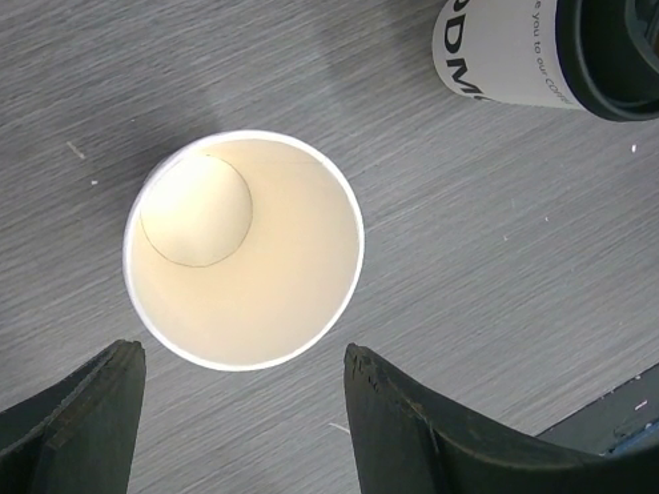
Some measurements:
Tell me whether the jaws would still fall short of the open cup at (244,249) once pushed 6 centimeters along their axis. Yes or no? Yes
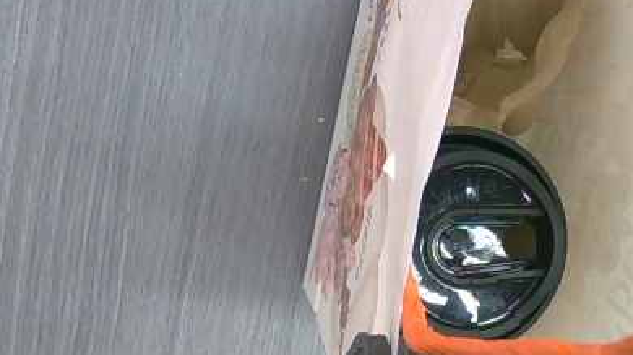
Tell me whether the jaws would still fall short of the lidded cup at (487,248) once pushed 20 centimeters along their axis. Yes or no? No
